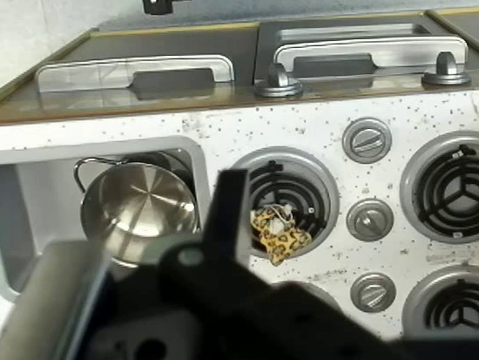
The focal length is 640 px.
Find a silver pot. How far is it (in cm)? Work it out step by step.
Pixel: (139, 201)
Endpoints: (81, 216), (195, 198)
Size in pixels = √((195 - 81)² + (216 - 198)²) = 115 px
Physical size ≈ 12.8 cm
Depth = focal length · physical size / size in pixels = 640 · 12.8 / 115 = 71.2 cm
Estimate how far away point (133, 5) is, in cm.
117.3
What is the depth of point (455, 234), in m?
0.689
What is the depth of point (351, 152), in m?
0.695
